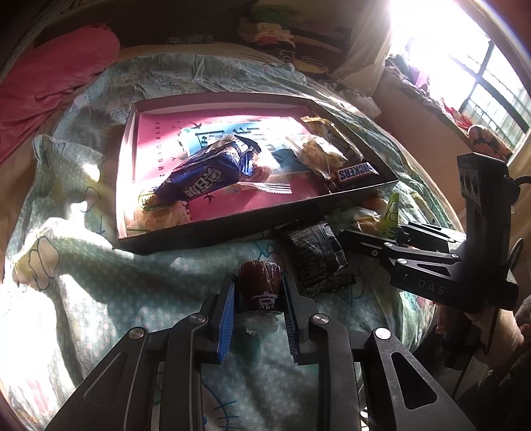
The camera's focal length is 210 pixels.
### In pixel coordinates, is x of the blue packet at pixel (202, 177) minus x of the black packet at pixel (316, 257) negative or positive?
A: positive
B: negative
B: negative

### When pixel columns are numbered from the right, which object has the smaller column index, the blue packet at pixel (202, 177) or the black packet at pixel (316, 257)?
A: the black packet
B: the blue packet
A: the black packet

